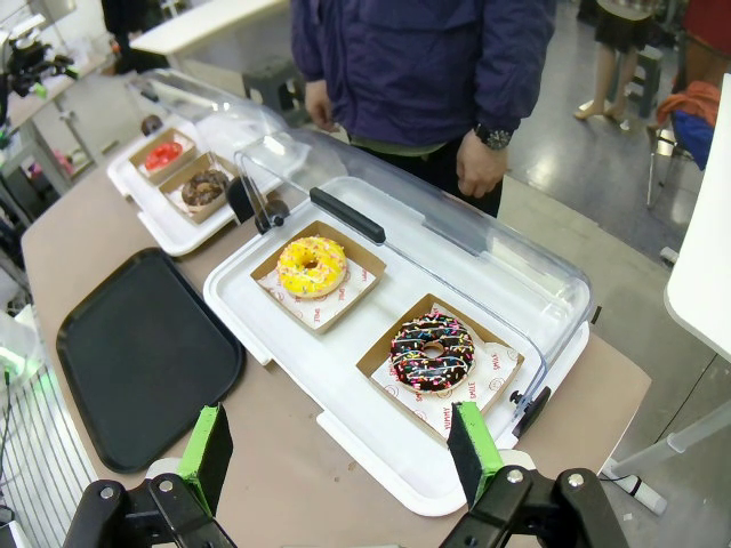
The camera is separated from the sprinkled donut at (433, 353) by forty-five centimetres.
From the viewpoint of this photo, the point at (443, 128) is sixty-six centimetres away.
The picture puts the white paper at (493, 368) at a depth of forty-four centimetres.
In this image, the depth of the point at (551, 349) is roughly forty-five centimetres.
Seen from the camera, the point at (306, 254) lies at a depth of fifty-six centimetres.
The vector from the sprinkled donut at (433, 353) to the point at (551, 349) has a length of fourteen centimetres.
